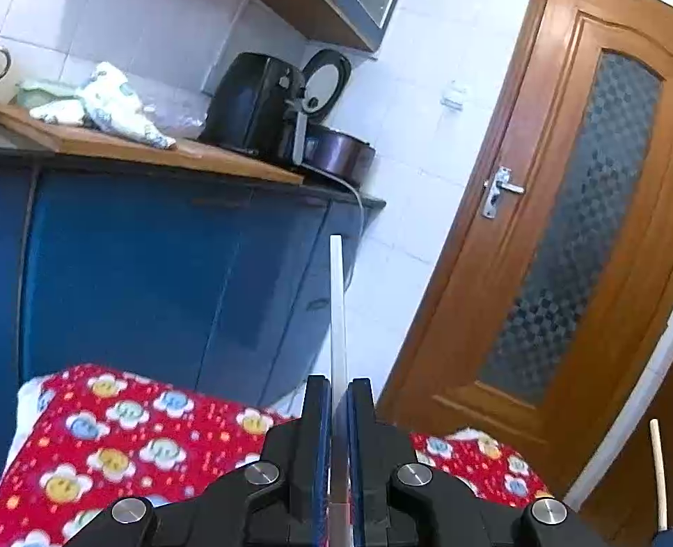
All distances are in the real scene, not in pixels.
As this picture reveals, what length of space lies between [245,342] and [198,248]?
1.281 ft

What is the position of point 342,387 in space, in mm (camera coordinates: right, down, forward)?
(2, 32, 119)

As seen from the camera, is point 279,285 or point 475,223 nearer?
point 279,285

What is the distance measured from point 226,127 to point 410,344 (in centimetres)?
96.0

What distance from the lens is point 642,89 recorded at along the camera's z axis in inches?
43.85

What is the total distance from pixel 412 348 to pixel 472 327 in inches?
9.18

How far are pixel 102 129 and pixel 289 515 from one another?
0.617 metres

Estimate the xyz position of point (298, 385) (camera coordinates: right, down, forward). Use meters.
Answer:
(-0.147, 0.427, 1.604)

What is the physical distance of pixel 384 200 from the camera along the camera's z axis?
152.6cm

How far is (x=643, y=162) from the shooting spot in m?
1.155

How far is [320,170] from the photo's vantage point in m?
1.315

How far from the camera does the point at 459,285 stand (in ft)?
4.659

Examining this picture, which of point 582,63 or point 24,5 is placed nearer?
point 24,5

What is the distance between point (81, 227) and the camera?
49.7 centimetres

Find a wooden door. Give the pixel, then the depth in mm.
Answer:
[568,233], 1280 mm

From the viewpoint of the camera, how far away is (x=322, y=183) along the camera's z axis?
1.199m

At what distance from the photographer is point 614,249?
1231mm

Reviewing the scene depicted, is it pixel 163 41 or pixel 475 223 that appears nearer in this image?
pixel 163 41

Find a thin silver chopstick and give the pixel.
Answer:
(337,308)
